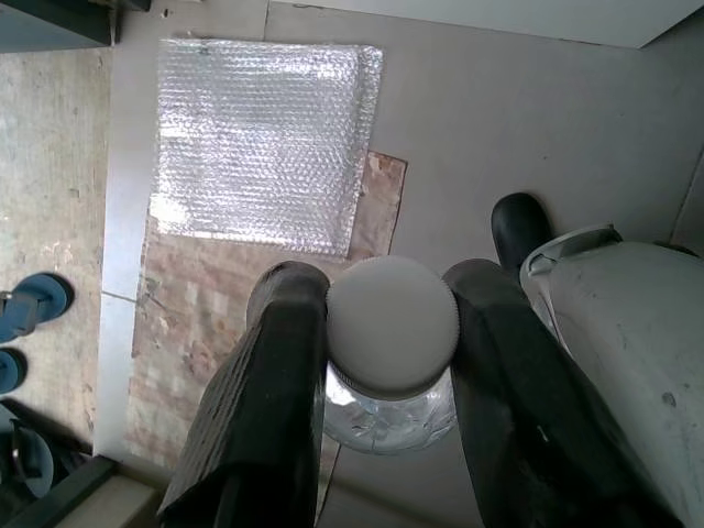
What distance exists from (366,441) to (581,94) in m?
0.590

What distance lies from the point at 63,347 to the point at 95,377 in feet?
0.287

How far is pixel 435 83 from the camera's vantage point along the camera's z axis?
582 millimetres

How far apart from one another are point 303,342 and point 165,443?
0.876 metres

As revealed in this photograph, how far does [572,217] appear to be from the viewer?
1.935 ft

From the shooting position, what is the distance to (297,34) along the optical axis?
1.956ft

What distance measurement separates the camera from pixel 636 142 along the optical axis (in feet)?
1.825

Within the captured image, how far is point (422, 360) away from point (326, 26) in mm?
608

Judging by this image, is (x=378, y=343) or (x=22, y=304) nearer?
(x=378, y=343)

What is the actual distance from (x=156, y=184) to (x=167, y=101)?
12.5 cm

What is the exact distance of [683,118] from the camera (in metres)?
0.541

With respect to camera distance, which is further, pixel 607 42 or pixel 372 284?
pixel 607 42

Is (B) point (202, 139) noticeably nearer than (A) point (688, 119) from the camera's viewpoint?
No

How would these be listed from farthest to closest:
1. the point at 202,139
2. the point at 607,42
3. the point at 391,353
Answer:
the point at 202,139
the point at 607,42
the point at 391,353

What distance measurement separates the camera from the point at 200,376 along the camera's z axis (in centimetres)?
76.5

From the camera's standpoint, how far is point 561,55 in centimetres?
55.0

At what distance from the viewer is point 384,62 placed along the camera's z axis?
0.586 metres

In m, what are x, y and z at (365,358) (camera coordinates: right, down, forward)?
(0.002, 0.017, 0.081)

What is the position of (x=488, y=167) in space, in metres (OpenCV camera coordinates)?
(0.178, -0.127, 0.595)

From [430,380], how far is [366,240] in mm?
564

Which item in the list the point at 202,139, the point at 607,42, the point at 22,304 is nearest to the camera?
the point at 607,42

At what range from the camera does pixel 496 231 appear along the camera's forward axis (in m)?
0.606

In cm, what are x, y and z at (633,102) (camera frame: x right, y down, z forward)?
(34.3, -19.8, 54.7)
